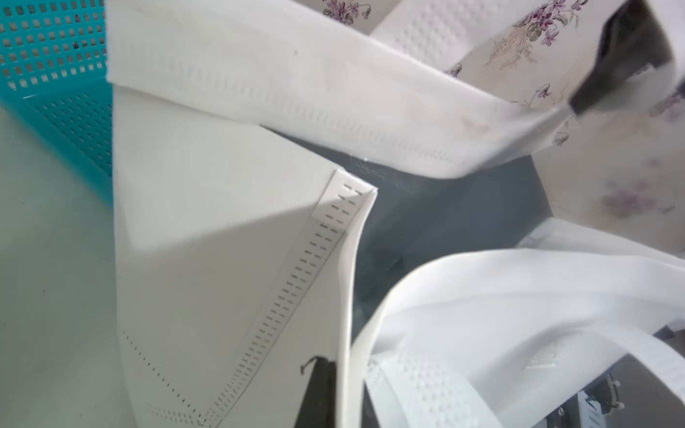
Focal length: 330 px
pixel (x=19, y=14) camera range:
324 millimetres
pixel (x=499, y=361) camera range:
151 millimetres
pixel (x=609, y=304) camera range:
145 millimetres
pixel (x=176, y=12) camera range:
76 millimetres
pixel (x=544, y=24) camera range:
536 millimetres
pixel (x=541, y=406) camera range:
187 millimetres
